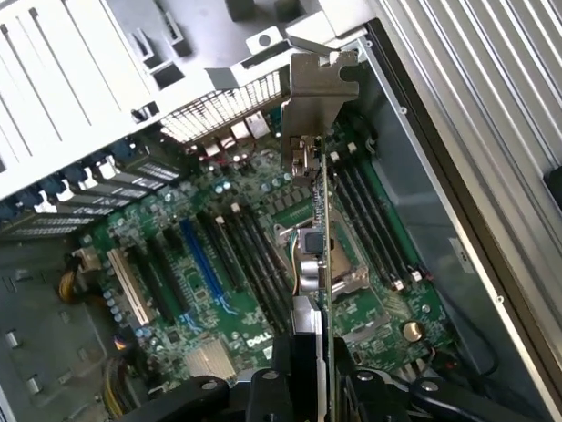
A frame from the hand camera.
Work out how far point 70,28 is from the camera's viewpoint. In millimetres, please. Looks like 424 millimetres.
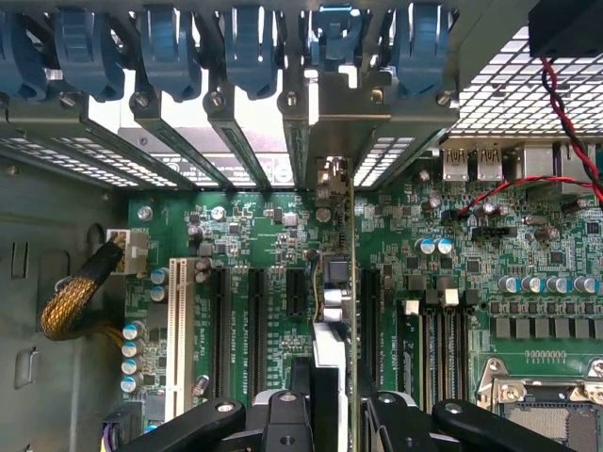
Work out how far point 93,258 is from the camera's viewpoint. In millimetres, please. Looks like 152 millimetres.
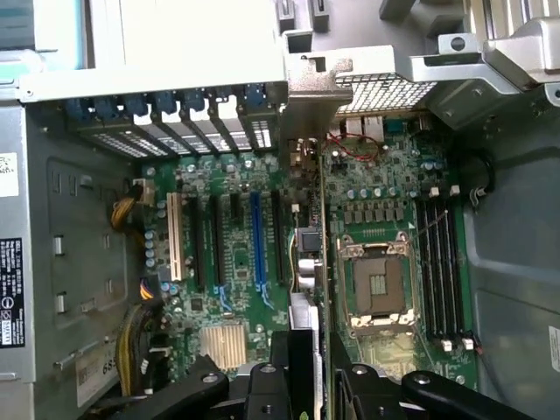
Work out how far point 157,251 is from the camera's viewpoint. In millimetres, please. Looks like 348 millimetres.
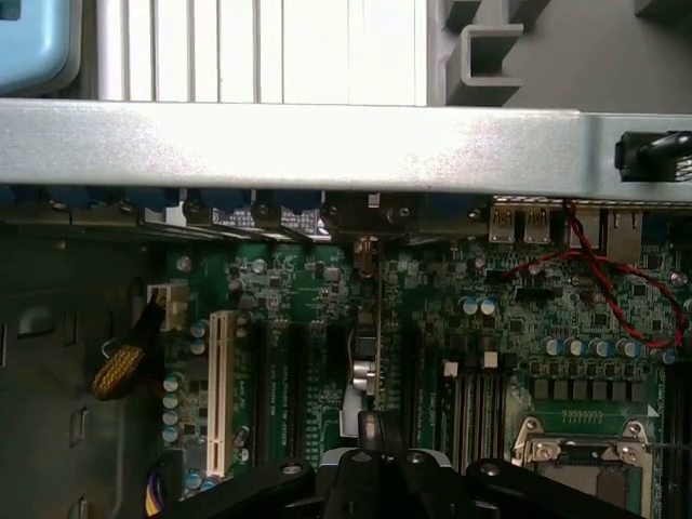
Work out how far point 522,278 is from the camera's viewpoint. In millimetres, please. Looks like 230 millimetres.
